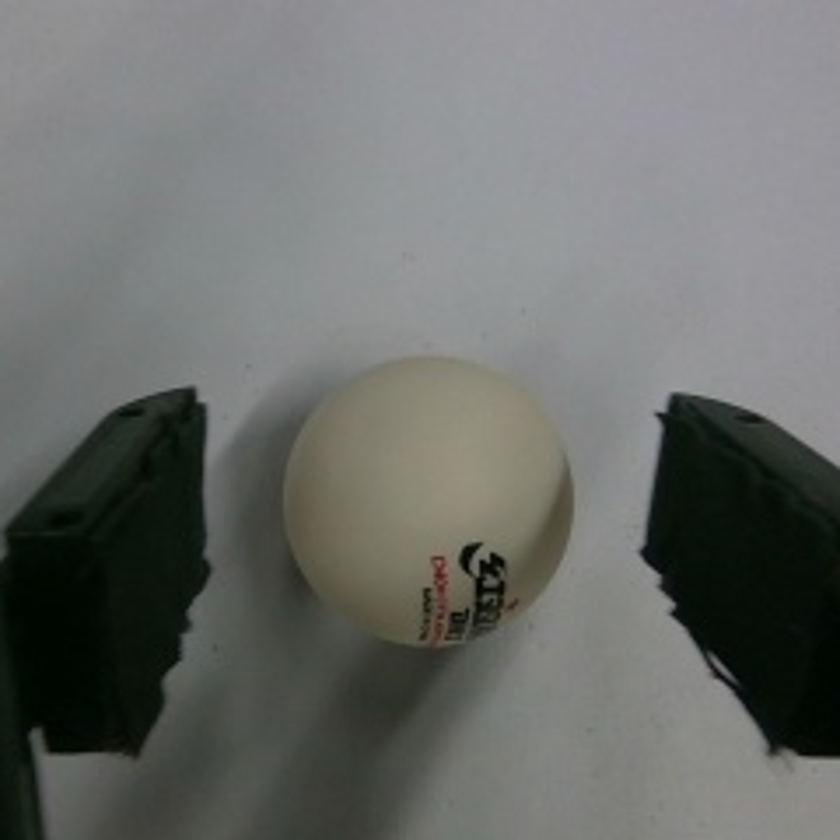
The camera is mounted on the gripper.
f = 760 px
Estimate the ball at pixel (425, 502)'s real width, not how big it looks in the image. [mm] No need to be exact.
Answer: approximately 37 mm
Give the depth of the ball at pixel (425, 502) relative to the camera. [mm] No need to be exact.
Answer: approximately 89 mm
